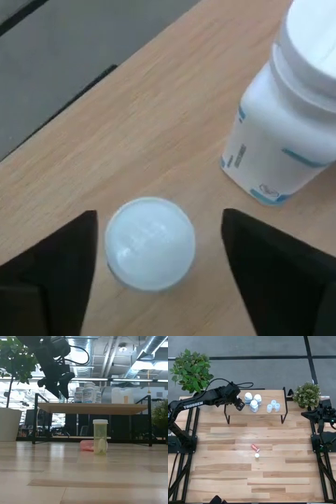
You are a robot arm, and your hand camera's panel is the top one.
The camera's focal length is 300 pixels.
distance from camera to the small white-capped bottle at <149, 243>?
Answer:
3.3 inches from the camera.
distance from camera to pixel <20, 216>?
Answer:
5.7 inches from the camera.
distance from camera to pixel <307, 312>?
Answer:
2.6 inches from the camera.
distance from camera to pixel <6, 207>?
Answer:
5.8 inches from the camera.
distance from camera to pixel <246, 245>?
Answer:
3.5 inches from the camera.
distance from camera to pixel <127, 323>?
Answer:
5.1 inches from the camera.
